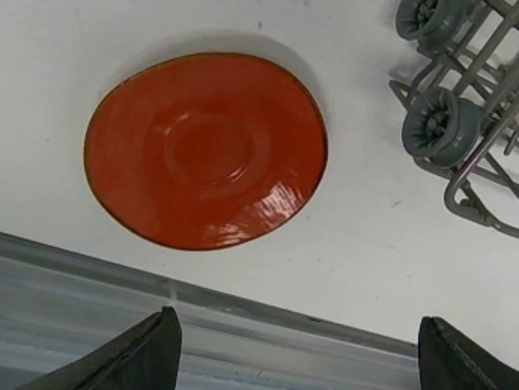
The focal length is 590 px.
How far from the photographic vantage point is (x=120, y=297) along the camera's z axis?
0.37 meters

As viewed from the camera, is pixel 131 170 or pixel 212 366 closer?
pixel 131 170

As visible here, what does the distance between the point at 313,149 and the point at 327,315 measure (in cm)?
16.2

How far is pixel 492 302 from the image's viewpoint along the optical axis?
46.4 centimetres

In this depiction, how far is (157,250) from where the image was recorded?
0.36m

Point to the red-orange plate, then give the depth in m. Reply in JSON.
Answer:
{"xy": [206, 149], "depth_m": 0.311}

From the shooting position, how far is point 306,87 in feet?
0.96

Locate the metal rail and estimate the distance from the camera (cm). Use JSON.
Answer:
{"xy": [294, 327], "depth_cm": 42.8}

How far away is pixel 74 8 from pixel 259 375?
0.30 metres

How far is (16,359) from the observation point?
385mm

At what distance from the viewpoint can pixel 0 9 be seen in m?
0.26

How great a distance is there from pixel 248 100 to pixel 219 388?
251 mm

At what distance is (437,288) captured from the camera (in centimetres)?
43.7

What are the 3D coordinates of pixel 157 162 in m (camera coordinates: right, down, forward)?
(-0.051, -0.016, 0.307)

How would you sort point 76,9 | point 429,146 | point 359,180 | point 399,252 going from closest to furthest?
point 429,146 < point 76,9 < point 359,180 < point 399,252

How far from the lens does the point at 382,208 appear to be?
1.230 feet

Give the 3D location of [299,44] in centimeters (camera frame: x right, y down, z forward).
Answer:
(2.1, -7.3, 29.7)

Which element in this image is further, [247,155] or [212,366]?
[212,366]

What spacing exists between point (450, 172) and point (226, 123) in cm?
11.5
